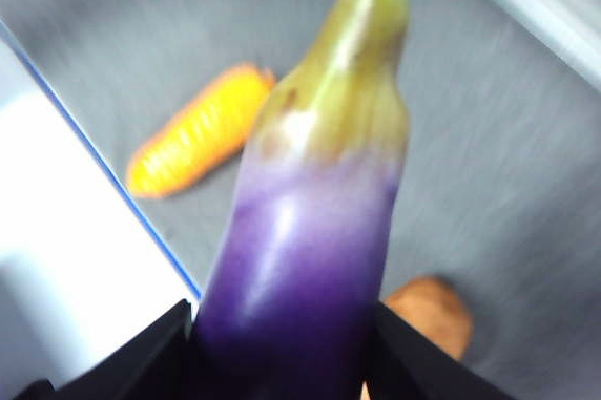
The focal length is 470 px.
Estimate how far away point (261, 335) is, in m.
0.093
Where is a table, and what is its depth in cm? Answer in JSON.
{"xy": [516, 156], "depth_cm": 33.4}
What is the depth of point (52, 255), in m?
0.396
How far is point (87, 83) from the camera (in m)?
0.421
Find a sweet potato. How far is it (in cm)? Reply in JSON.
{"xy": [432, 314], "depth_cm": 29.6}
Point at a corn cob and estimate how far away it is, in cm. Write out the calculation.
Location: (199, 131)
Opposite edges: (136, 196), (272, 73)
Apparent size = √((272 − 136)² + (196 − 73)²) = 183 px
Real size ≈ 14.2 cm
Depth = focal length × real size / apparent size = 470 × 14.2 / 183 = 36.5 cm
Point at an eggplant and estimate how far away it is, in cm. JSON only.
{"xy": [296, 262], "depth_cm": 9.3}
